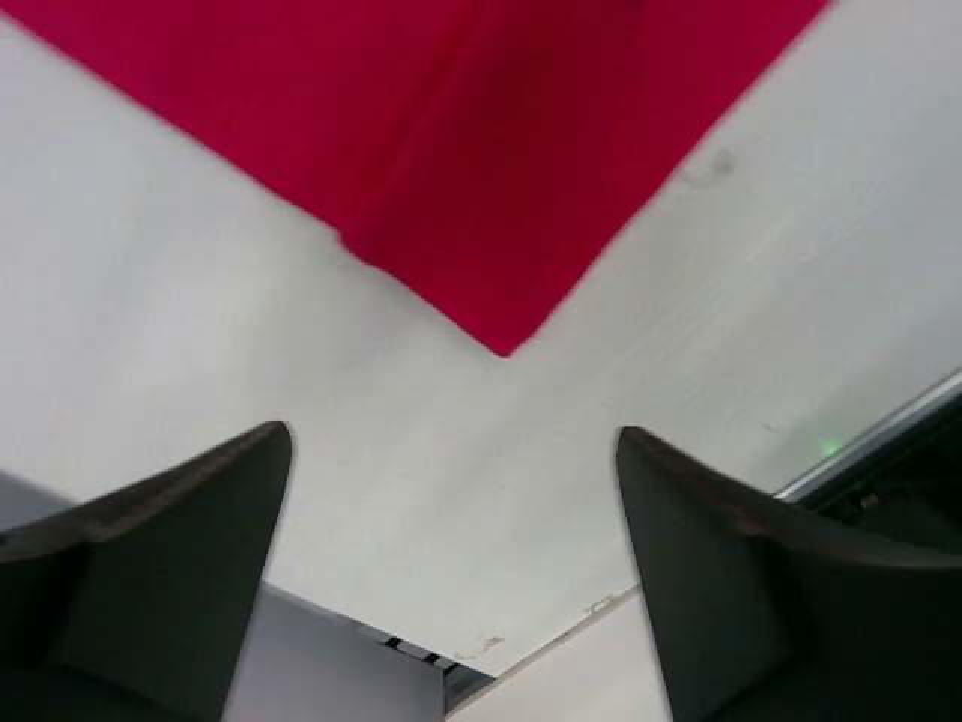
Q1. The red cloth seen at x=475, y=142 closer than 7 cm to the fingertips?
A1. no

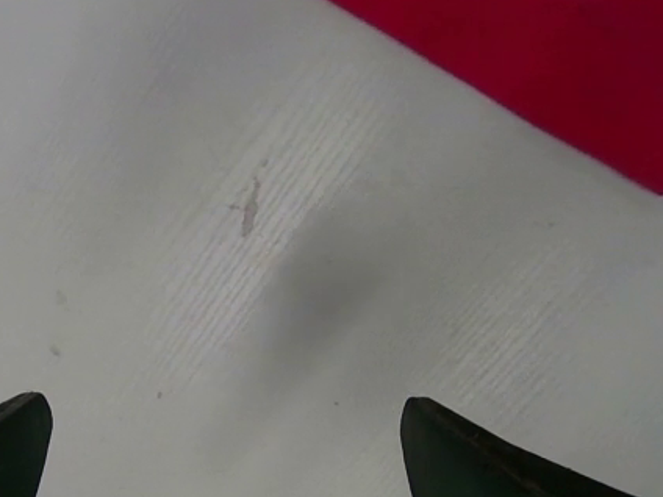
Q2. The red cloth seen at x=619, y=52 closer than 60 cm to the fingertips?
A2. yes

